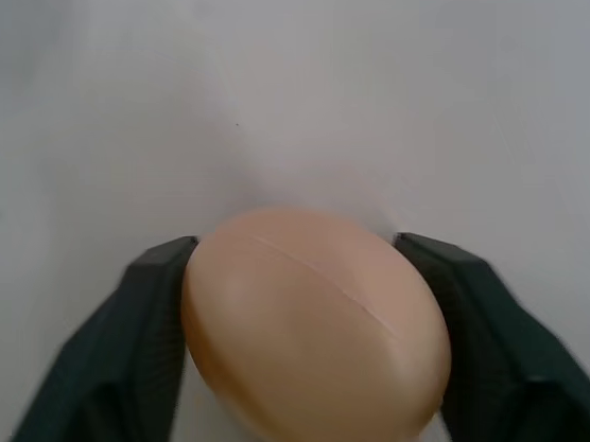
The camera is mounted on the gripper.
| sensor-to-loose eggs located at (315,332) distance | 66 mm |
| measured depth of the point at (455,264) | 76 mm |
| the point at (213,321) camera depth | 70 mm |
